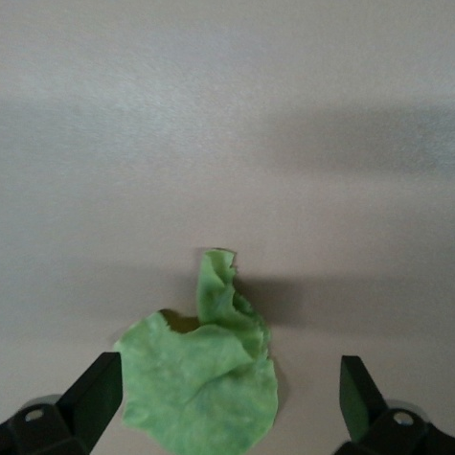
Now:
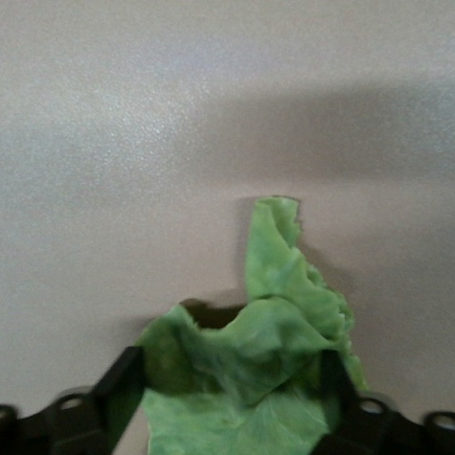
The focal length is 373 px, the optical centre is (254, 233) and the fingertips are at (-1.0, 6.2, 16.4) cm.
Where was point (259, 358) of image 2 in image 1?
[203, 362]
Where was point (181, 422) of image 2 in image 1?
[147, 394]
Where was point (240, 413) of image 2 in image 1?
[188, 393]
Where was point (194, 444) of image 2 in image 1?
[155, 410]
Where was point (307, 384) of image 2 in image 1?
[232, 377]
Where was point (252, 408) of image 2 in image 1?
[196, 391]
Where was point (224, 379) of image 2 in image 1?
[179, 369]
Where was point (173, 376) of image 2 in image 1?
[143, 362]
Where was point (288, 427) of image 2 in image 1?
[221, 407]
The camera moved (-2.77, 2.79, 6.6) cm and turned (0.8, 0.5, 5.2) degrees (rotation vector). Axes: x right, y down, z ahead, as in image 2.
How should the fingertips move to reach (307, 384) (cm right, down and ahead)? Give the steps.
Same point in image 1: (232, 377)
Lens distortion: small
Corrected for the turn = (232, 377) rotated by (-0.8, -0.5, -5.2) degrees = (242, 385)
Shift in x = 242 - 307 = -65 px
Pixels from centre = 242 - 254 = -12 px
Depth = (focal length * move right - pixels from centre * move ahead) / shift = (373 * (-2.77) - (-12) * 6.6) / (-65) = (-1033.21 - (-79.2)) / (-65) = -954.01 / (-65) = 14.7 cm
Right of the camera = (x - centre x) * depth / focal length = (307 - 254) * 14.7 / 373 = 2.1 cm
Down from the camera = (y - centre y) * depth / focal length = (384 - 233) * 14.7 / 373 = 6.0 cm
Offset = (right, down, depth) - fingertips = (2.1, 6.0, 14.7) - (-1.0, 6.2, 16.4) = (3.1, -0.2, -1.7) cm
Is that point where the fingertips would close? maybe
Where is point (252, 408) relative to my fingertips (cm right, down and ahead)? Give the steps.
Same point in image 1: (196, 391)
Lens distortion: small
Corrected for the turn = (196, 391) rotated by (-0.8, -0.5, -5.2) degrees = (207, 402)
Shift in x = 207 - 252 = -45 px
Pixels from centre = 207 - 254 = -47 px
Depth = (focal length * move right - pixels from centre * move ahead) / shift = (373 * (-2.77) - (-47) * 6.6) / (-45) = (-1033.21 - (-310.2)) / (-45) = -723.01 / (-45) = 16.1 cm
Right of the camera = (x - centre x) * depth / focal length = (252 - 254) * 16.1 / 373 = -0.1 cm
Down from the camera = (y - centre y) * depth / focal length = (408 - 233) * 16.1 / 373 = 7.6 cm
Offset = (right, down, depth) - fingertips = (-0.1, 7.6, 16.1) - (-1.0, 6.2, 16.4) = (0.9, 1.4, -0.3) cm
Is that point where the fingertips would close? maybe
